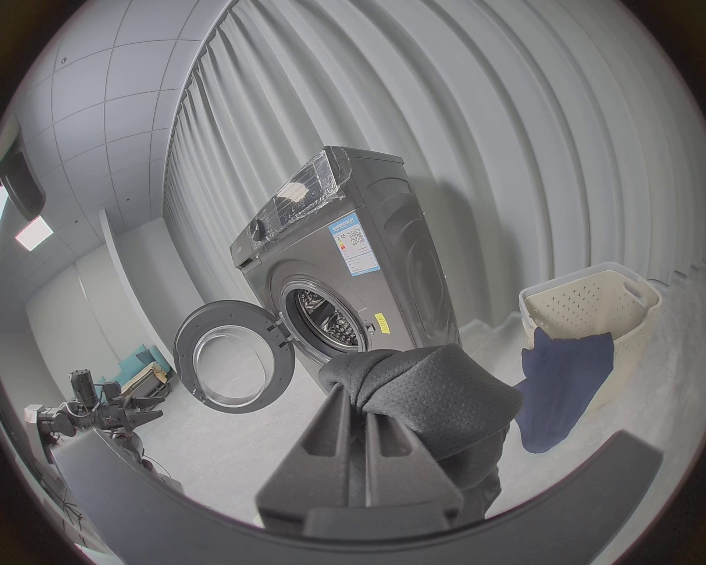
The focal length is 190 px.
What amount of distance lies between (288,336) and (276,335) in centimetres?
5.0

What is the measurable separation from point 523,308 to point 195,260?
3.70 m

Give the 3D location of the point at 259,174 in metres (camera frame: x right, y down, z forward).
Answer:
(-0.592, -0.678, 1.032)

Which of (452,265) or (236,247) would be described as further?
(452,265)

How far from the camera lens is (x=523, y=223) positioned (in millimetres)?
565

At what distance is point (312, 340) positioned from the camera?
68.5 centimetres

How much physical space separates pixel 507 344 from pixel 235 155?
1.94 m

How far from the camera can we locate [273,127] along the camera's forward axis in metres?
0.85

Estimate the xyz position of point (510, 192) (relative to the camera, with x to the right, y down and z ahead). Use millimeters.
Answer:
(590, -336, 552)

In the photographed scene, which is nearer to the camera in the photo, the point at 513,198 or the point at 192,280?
the point at 513,198

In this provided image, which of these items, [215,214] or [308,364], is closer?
[308,364]

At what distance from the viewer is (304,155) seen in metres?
0.84

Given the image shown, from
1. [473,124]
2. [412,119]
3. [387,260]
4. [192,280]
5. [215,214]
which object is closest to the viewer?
[387,260]

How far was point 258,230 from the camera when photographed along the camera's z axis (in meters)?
0.45

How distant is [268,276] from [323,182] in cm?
38.5

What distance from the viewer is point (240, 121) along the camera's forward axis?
35.69 inches

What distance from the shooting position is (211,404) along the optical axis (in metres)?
0.54

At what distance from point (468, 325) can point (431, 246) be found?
0.56 metres

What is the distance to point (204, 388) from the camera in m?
0.54

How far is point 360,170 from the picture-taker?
1.089 ft

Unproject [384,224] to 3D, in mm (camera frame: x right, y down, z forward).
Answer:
(62, -115, 370)

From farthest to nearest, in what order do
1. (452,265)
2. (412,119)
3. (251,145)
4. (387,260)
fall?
(251,145)
(452,265)
(412,119)
(387,260)

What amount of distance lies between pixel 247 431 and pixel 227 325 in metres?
0.76
